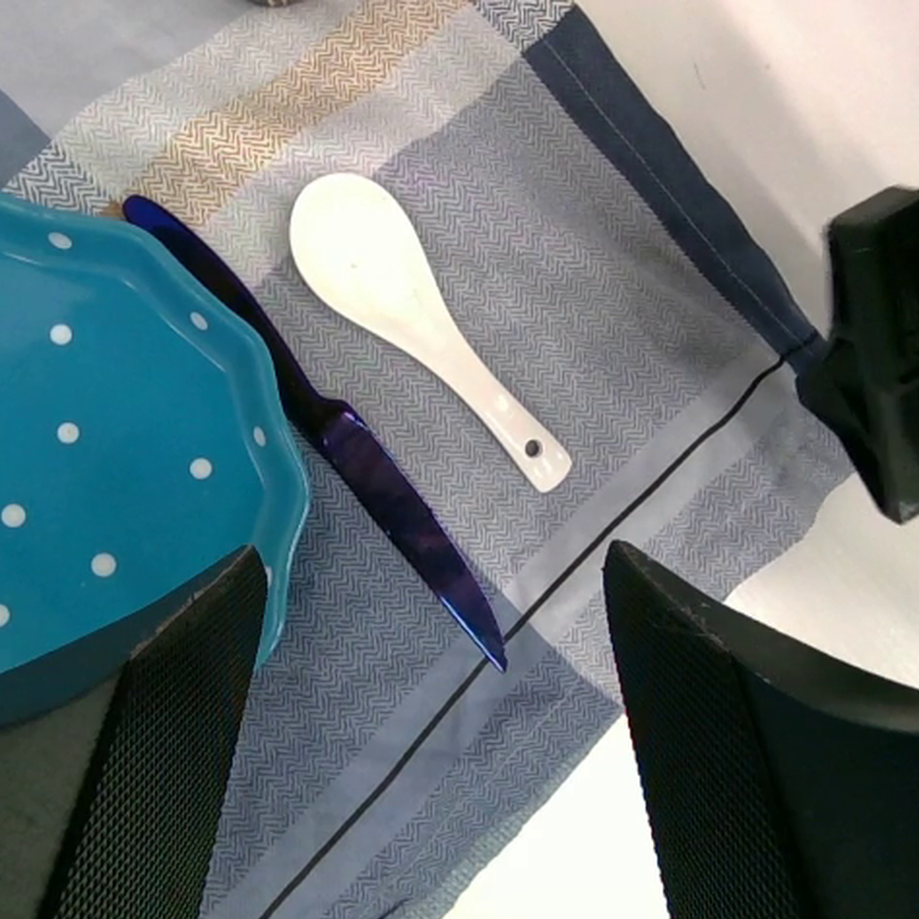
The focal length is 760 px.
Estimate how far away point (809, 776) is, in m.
0.069
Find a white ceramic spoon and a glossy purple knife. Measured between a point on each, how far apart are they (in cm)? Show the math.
White ceramic spoon: at (359, 253), depth ≈ 26.0 cm
Glossy purple knife: at (332, 427), depth ≈ 25.9 cm
Gap across the image ≈ 6.1 cm
Depth gap = 26.0 - 25.9 = 0.1 cm
Distance = √(gap across the image² + depth gap²) = √(6.1² + 0.1²) = 6.1 cm
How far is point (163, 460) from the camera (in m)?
0.244
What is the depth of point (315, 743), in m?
0.253
